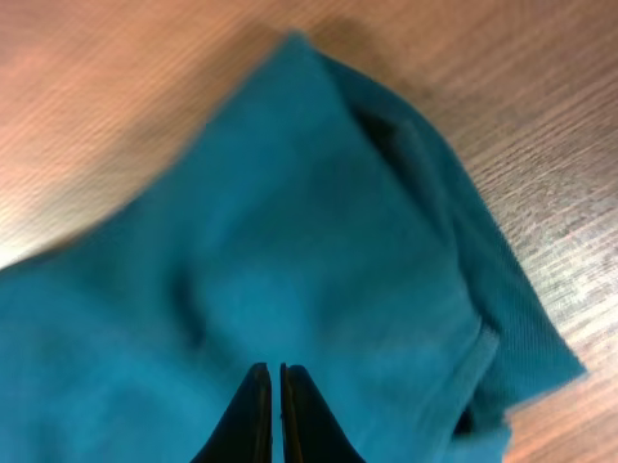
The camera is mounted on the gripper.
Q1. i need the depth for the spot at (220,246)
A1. About 16.0 centimeters from the camera.

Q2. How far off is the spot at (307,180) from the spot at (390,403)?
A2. Just about 9.6 centimeters.

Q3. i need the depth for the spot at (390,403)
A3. Its depth is about 17.1 centimeters.

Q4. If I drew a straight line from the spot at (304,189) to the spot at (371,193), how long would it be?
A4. Straight line: 2.5 centimeters.

